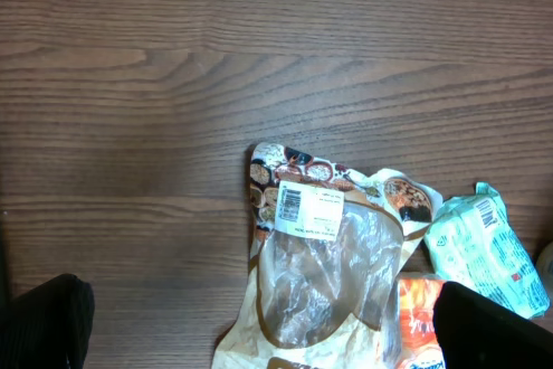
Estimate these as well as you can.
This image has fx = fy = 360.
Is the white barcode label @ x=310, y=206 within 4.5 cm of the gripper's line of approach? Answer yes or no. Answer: no
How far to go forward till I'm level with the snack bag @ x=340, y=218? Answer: 15.6 cm
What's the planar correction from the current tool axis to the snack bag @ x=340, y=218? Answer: right: 5.9 cm, down: 8.0 cm
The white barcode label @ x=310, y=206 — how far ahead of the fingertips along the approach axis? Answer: 16.0 cm
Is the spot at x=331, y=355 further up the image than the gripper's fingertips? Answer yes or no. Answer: no
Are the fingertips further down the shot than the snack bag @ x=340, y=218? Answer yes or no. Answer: yes
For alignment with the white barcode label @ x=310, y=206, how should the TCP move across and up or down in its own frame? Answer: right: 3.7 cm, down: 7.1 cm
